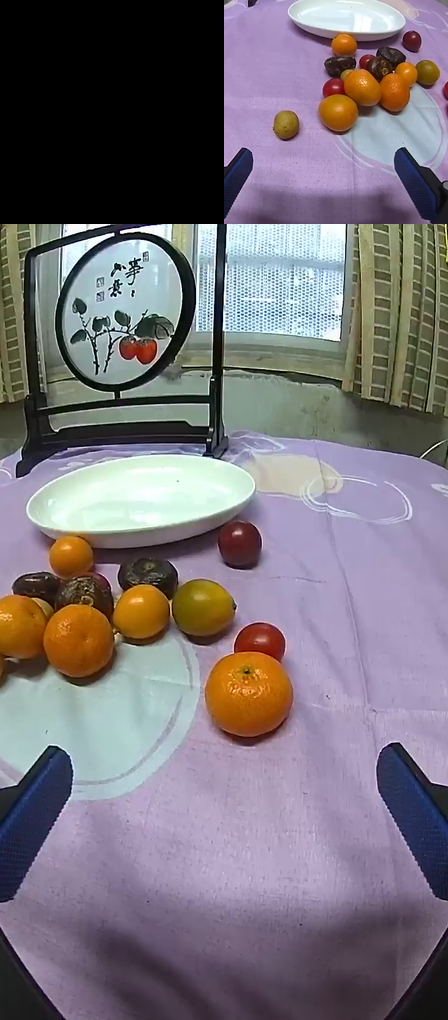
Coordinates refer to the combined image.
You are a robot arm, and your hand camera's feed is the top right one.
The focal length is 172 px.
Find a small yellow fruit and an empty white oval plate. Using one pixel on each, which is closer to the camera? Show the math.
Small yellow fruit: at (286, 124), depth ≈ 16.3 cm
Empty white oval plate: at (346, 16), depth ≈ 36.8 cm
Compare the depths: 16.3 < 36.8
Closer to the camera: small yellow fruit
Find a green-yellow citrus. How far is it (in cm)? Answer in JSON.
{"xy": [427, 72], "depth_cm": 21.1}
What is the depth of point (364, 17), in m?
0.37
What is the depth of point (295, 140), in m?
0.17
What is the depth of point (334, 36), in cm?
26.6
